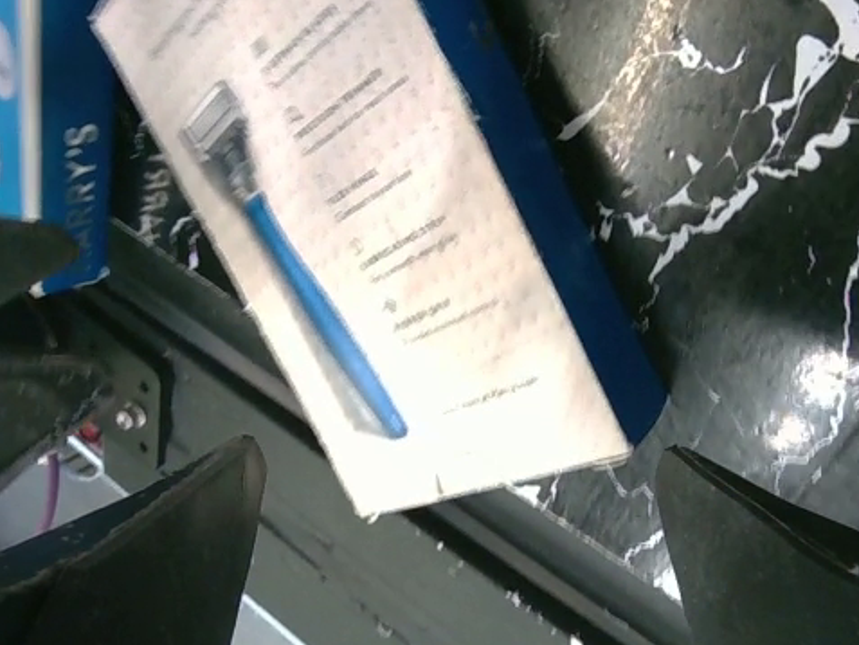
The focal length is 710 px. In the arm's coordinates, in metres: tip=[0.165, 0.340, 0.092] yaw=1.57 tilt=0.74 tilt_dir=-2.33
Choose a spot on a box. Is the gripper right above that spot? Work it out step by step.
Box: pixel (8, 76)
Where the gripper would land: (550, 390)
Offset right in the image: about -0.226 m
Offset up in the image: about 0.080 m
Image right, in the arm's axes = (cos(yaw), sin(yaw)) = (cos(1.57), sin(1.57)) = (0.001, 1.000)
Image up, in the arm's axes = (-sin(yaw), cos(yaw)) = (-1.000, 0.001)
Move = offset right * image right + offset up * image up = -0.226 * (0.001, 1.000) + 0.080 * (-1.000, 0.001) = (-0.080, -0.226) m
New position = tip + move = (0.165, 0.340) + (-0.080, -0.226) = (0.085, 0.114) m
Length of the move = sqrt((-0.080)^2 + (-0.226)^2) = 0.240 m
Lined up (within 0.02 m)? 0.240 >= 0.02, so no
